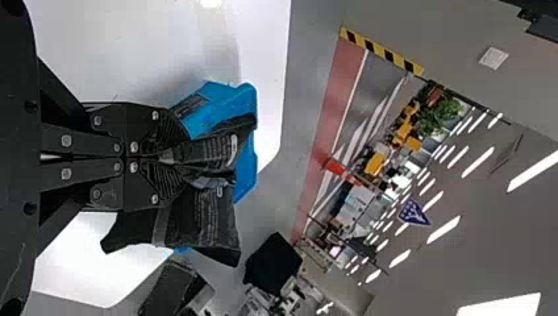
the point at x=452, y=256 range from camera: 446.9 cm
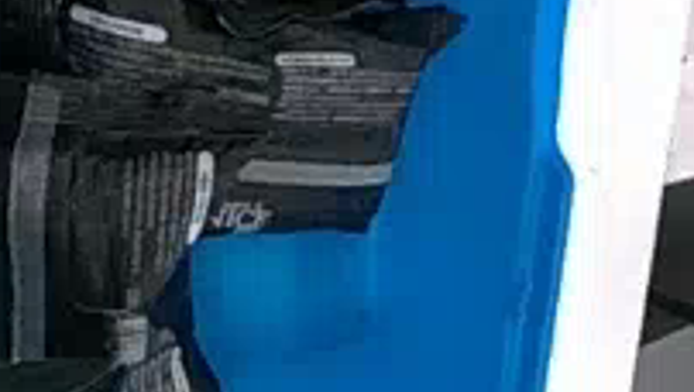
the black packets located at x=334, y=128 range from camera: 22.4 cm
